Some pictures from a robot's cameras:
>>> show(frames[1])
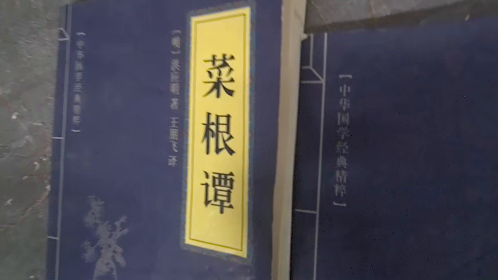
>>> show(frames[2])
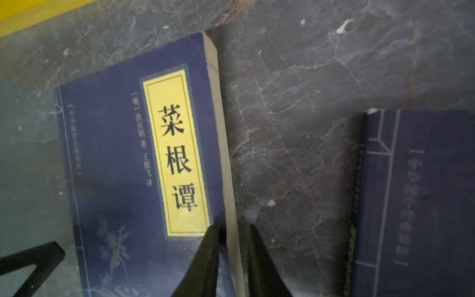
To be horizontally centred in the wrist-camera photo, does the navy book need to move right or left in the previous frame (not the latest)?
right
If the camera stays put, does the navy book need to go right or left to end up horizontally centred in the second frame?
right
